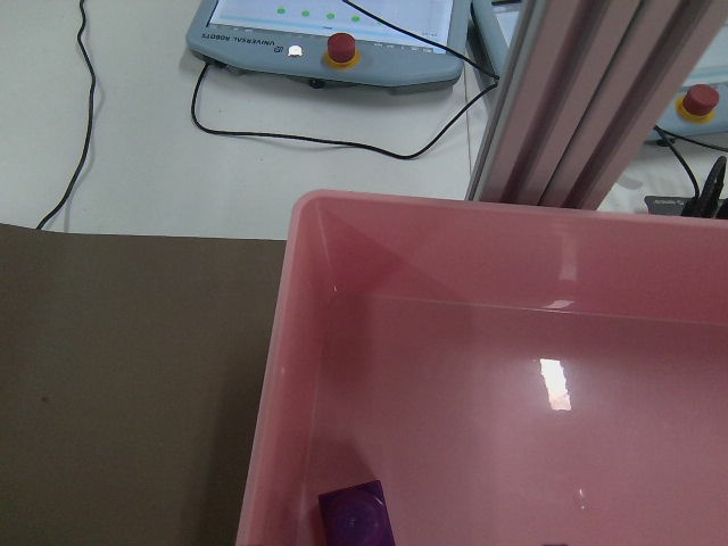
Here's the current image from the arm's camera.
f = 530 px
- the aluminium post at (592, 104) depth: 208 millimeters.
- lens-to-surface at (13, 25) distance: 629 millimeters.
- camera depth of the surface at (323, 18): 586 millimeters.
